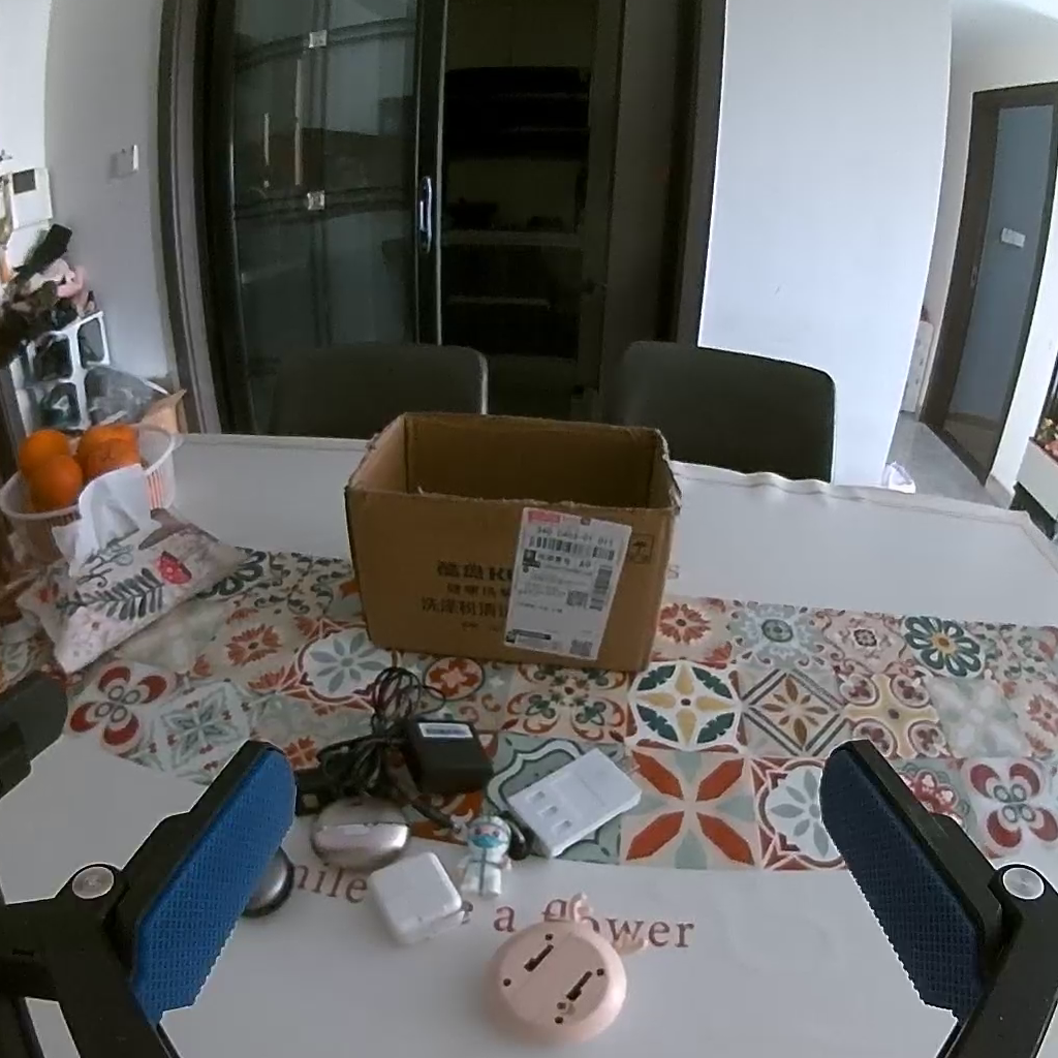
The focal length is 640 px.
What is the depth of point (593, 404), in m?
1.92
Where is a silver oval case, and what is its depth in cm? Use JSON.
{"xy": [359, 832], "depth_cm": 34.5}
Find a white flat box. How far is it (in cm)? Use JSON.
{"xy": [573, 799], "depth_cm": 39.2}
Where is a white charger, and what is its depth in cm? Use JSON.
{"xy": [415, 897], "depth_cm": 31.4}
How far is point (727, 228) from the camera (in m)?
1.38
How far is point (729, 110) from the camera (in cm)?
120.7
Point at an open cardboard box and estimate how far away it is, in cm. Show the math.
Location: (511, 546)
Edges: (347, 525), (670, 553)
Span in the image = sqrt((670 - 347)**2 + (553 - 525)**2) = 324 px
True span ~ 23.3 cm
Depth = focal length * true span / span in the image = 640 * 23.3 / 324 = 46.0 cm
